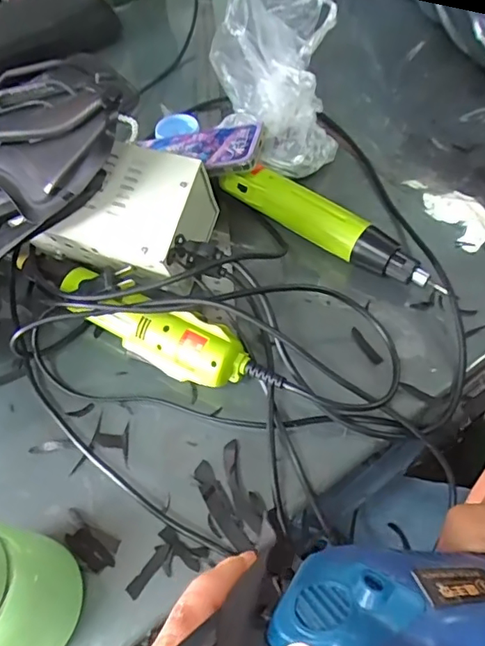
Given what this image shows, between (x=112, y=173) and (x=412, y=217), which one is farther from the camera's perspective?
(x=412, y=217)

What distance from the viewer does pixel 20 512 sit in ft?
1.269

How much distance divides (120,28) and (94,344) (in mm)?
522

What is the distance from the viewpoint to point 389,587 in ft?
0.506

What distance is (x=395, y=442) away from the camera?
39.7cm

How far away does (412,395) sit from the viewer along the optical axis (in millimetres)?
410

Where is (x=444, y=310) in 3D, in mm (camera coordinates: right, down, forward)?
(176, -11, 448)

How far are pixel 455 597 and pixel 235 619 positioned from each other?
0.066 m

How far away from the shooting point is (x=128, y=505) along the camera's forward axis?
0.379m

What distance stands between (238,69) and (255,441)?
40.1cm

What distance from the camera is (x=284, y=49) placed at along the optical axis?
1.718 ft

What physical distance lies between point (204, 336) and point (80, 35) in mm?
537

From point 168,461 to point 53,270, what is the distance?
7.84 inches

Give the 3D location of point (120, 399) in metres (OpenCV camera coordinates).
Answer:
(-0.101, 0.063, 0.431)

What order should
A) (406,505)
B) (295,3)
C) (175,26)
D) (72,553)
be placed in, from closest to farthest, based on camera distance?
(72,553) → (406,505) → (295,3) → (175,26)

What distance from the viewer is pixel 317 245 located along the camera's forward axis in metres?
0.489

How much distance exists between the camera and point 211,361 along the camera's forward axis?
15.61 inches

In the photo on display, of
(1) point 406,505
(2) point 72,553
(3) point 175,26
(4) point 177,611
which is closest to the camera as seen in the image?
(4) point 177,611

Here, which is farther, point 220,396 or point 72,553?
point 220,396

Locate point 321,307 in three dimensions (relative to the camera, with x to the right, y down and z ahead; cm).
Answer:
(7.1, -1.4, 46.2)

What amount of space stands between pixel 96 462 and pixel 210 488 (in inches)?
3.51

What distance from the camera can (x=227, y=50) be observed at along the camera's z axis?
56.9cm
